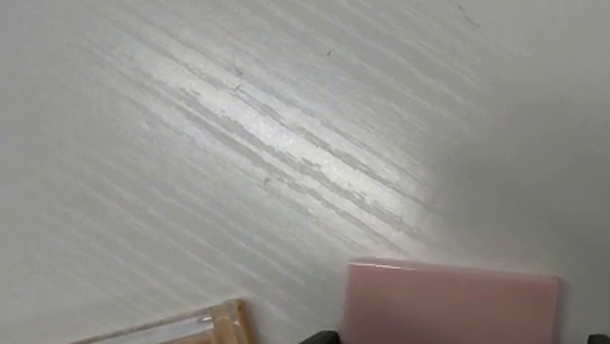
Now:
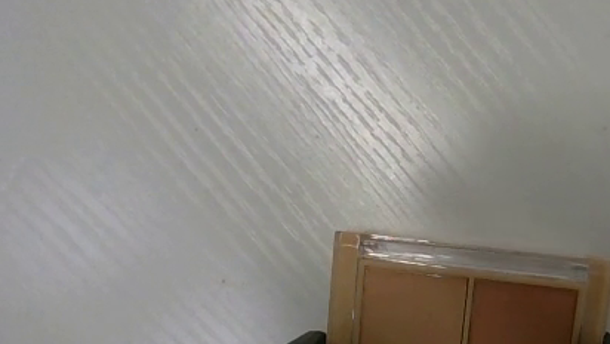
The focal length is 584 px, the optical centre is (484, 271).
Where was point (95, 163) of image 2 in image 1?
out of view
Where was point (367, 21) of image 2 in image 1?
out of view
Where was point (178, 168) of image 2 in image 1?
out of view
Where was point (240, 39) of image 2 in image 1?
out of view
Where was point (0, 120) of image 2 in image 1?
out of view
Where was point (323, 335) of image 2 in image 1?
on the gripper
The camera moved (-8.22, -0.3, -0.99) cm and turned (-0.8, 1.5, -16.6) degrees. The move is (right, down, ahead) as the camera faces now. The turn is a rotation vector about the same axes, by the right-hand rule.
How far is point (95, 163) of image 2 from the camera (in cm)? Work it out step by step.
Same point in image 1: out of view, so can't triangulate
Estimated depth ≈ 14.8 cm
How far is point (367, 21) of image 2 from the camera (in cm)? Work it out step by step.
Same point in image 1: out of view, so can't triangulate
Estimated depth ≈ 14.5 cm
